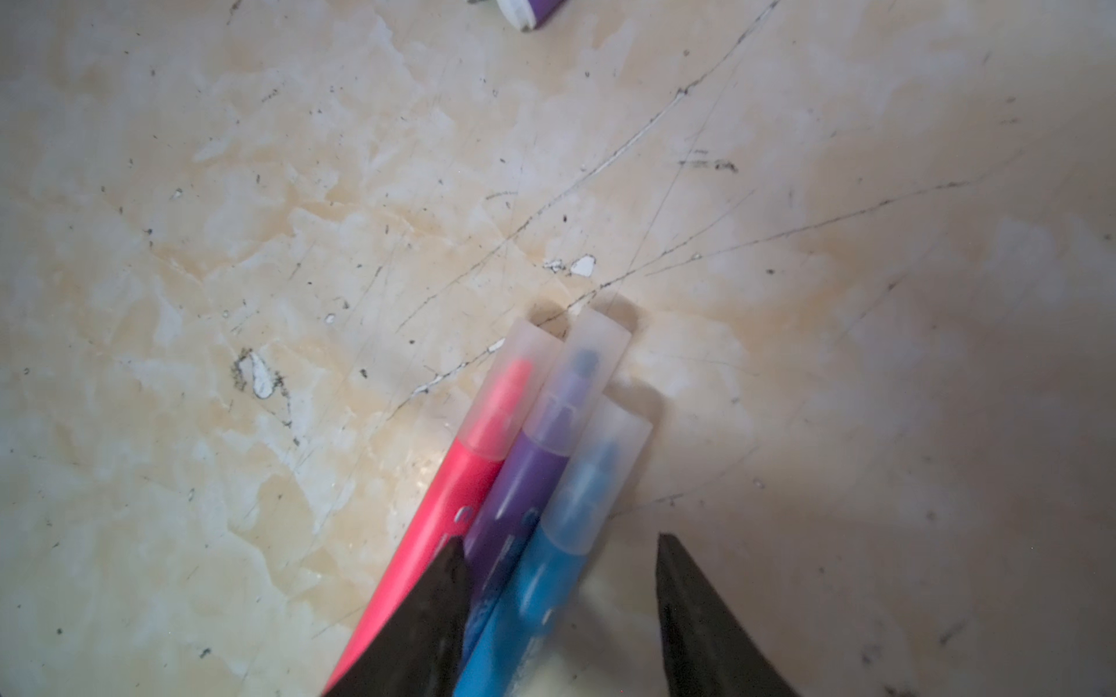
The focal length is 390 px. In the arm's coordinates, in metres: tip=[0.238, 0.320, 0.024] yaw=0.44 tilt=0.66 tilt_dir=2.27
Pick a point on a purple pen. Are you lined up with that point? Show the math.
Purple pen: at (598, 340)
Where the gripper would land if it went straight down: (566, 560)
Gap right in the picture ≈ 0.008 m
Gap up in the picture ≈ 0.053 m
Picture right, in the arm's axes = (cos(yaw), sin(yaw)) = (cos(0.44), sin(0.44)) = (0.905, 0.426)
Picture up, in the arm's axes = (-sin(yaw), cos(yaw)) = (-0.426, 0.905)
Move = gap right × picture right + gap up × picture up = 0.008 × (0.905, 0.426) + 0.053 × (-0.426, 0.905) = (-0.015, 0.051) m
Target = tip + move = (0.238, 0.320) + (-0.015, 0.051) = (0.223, 0.371) m
Length of the move = √((-0.015)² + 0.051²) = 0.053 m
Lined up (within 0.02 m)? 0.053 ≥ 0.02, so no
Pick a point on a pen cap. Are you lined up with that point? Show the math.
Pen cap: at (614, 439)
Where the gripper would land if it went straight down: (566, 560)
Gap right in the picture ≈ 0.012 m
Gap up in the picture ≈ 0.028 m
Picture right, in the arm's axes = (cos(yaw), sin(yaw)) = (cos(0.44), sin(0.44)) = (0.905, 0.426)
Picture up, in the arm's axes = (-sin(yaw), cos(yaw)) = (-0.426, 0.905)
Move = gap right × picture right + gap up × picture up = 0.012 × (0.905, 0.426) + 0.028 × (-0.426, 0.905) = (-0.001, 0.030) m
Target = tip + move = (0.238, 0.320) + (-0.001, 0.030) = (0.237, 0.350) m
Length of the move = √((-0.001)² + 0.030²) = 0.030 m
Lined up (within 0.02 m)? 0.030 ≥ 0.02, so no
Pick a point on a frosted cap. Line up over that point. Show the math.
Frosted cap: at (529, 352)
Where the gripper would land if it went straight down: (566, 560)
Gap right in the picture ≈ -0.012 m
Gap up in the picture ≈ 0.050 m
Picture right, in the arm's axes = (cos(yaw), sin(yaw)) = (cos(0.44), sin(0.44)) = (0.905, 0.426)
Picture up, in the arm's axes = (-sin(yaw), cos(yaw)) = (-0.426, 0.905)
Move = gap right × picture right + gap up × picture up = -0.012 × (0.905, 0.426) + 0.050 × (-0.426, 0.905) = (-0.032, 0.040) m
Target = tip + move = (0.238, 0.320) + (-0.032, 0.040) = (0.206, 0.360) m
Length of the move = √((-0.032)² + 0.040²) = 0.051 m
Lined up before moving (within 0.02 m)? 0.051 ≥ 0.02, so no
